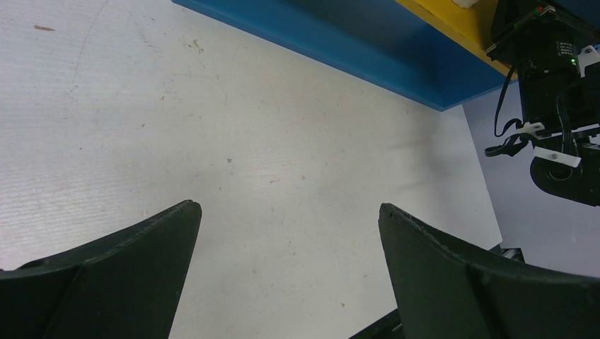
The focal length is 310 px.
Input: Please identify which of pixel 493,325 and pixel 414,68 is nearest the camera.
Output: pixel 493,325
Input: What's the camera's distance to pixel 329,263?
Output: 36.0 centimeters
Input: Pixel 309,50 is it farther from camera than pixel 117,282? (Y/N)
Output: Y
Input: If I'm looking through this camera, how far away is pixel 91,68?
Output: 25.9 centimeters
